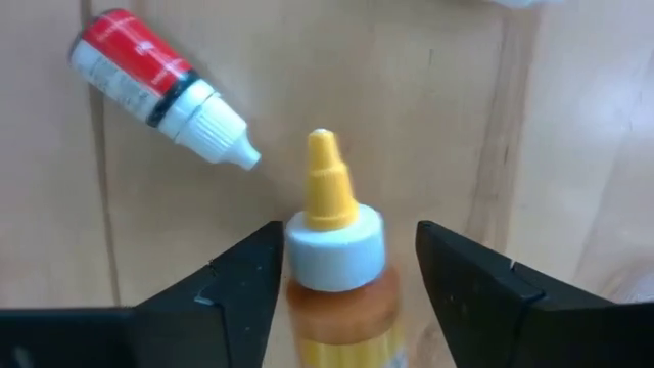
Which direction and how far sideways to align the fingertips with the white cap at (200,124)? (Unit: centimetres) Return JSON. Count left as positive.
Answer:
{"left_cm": 4.2}
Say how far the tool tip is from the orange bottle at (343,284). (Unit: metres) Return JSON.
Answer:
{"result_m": 0.024}
